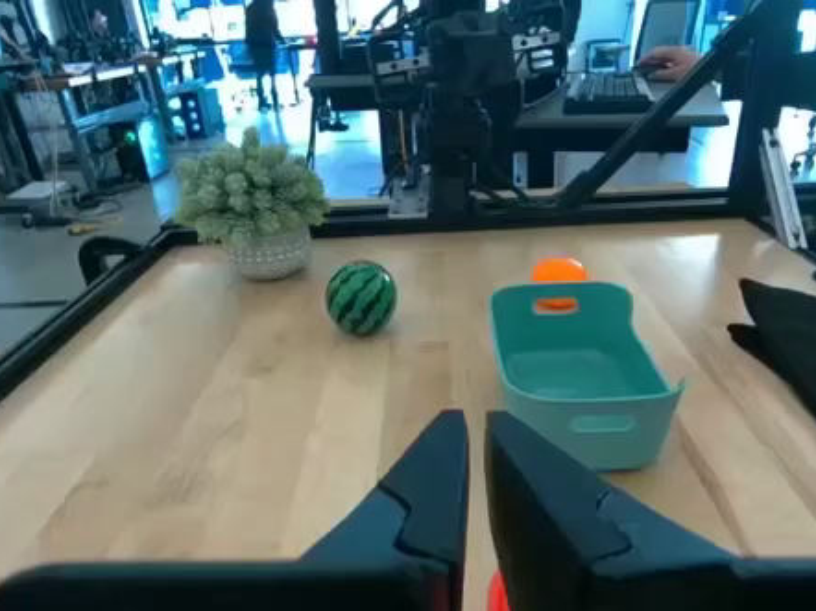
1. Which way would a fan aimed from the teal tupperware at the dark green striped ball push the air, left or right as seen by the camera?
left
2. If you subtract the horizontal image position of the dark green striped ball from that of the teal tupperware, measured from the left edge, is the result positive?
yes
